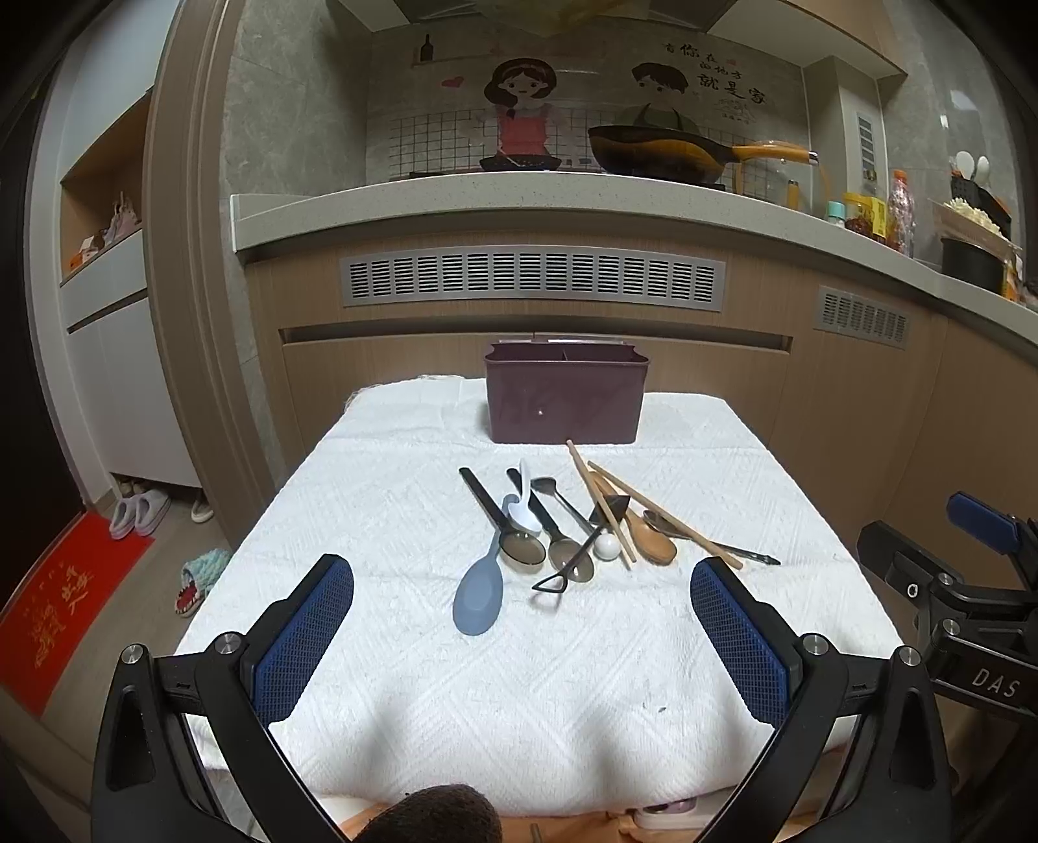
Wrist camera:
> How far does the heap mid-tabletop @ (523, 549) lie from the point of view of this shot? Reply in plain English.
Estimated at 31.3 centimeters.
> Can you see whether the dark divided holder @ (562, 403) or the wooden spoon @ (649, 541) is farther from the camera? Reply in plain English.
The dark divided holder is further away.
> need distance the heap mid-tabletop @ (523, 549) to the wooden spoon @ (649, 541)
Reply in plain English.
Close to 10.7 centimeters.
